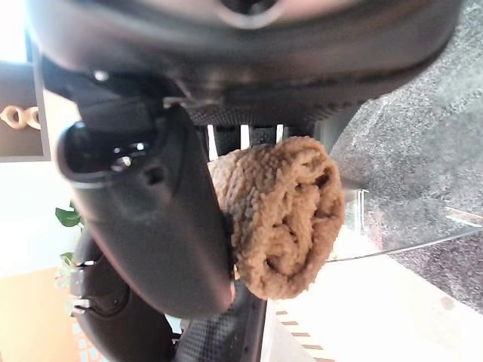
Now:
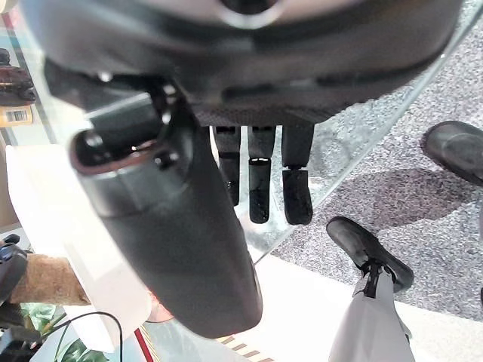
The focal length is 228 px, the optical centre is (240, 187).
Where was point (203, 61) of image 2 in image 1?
on the gripper
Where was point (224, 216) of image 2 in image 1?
on the gripper
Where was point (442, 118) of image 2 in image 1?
out of view
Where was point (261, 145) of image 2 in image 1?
moved
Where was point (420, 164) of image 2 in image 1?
out of view
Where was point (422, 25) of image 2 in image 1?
on the gripper
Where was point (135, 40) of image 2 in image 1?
on the gripper
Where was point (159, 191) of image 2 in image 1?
moved
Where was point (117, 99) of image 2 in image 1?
moved
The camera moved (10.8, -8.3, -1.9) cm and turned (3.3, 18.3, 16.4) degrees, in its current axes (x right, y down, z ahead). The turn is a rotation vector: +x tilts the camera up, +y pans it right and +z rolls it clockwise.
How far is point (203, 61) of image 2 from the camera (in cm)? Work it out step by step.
Match in image 1: it moves with the camera, so can't triangulate
Estimated depth ≈ 4.8 cm
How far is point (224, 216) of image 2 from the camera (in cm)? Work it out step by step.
Match in image 1: it moves with the camera, so can't triangulate
Estimated depth ≈ 7.1 cm
